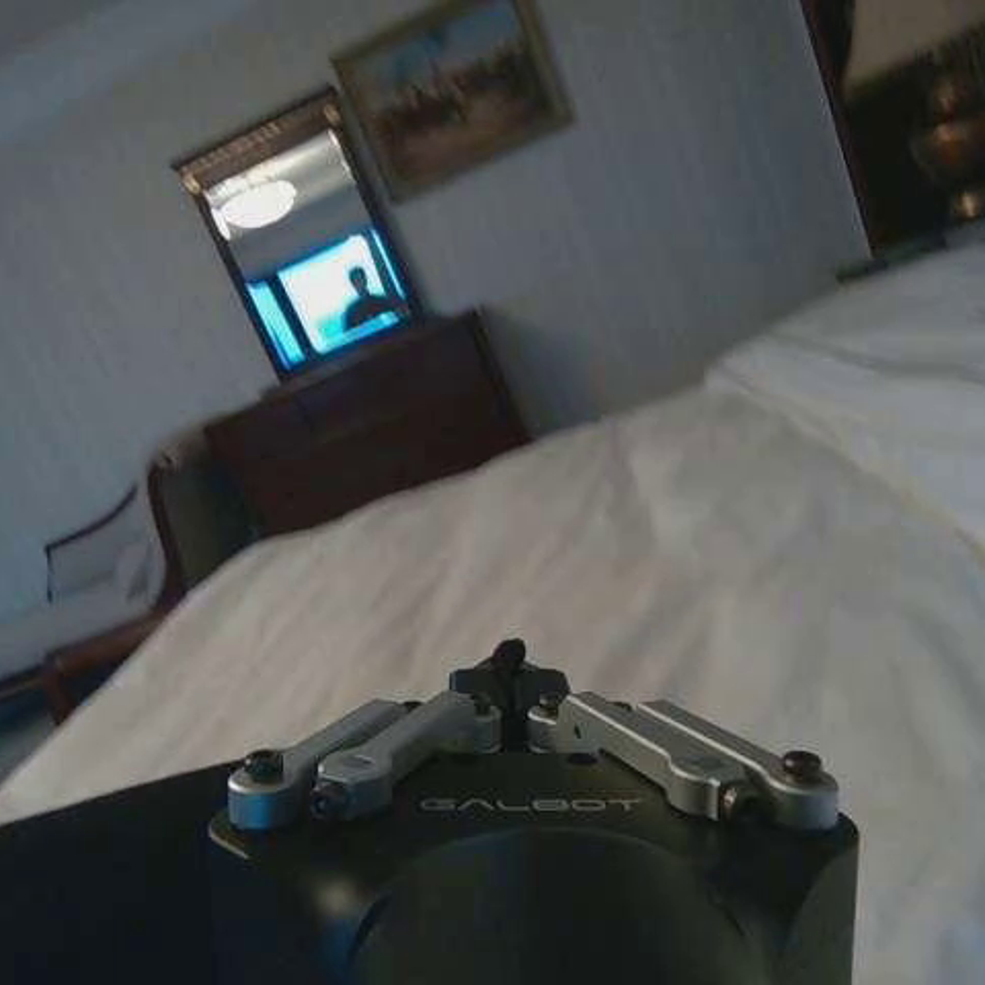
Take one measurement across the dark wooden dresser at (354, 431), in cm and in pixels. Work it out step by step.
Actual size ≈ 111.4 cm
Edge pixels: (235, 479), (500, 373)
Size in the image = √((500 − 235)² + (479 − 373)²) = 285 px
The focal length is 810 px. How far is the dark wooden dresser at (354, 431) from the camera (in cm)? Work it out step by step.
Depth = focal length × actual size / size in the image = 810 × 111.4 / 285 = 316.6 cm
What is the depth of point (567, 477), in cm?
126.1
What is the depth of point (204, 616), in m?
1.365
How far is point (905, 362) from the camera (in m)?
0.871
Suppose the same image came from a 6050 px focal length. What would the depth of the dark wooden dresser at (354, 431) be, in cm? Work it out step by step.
Depth = focal length × actual size / size in the image = 6050 × 111.4 / 285 = 2364.8 cm
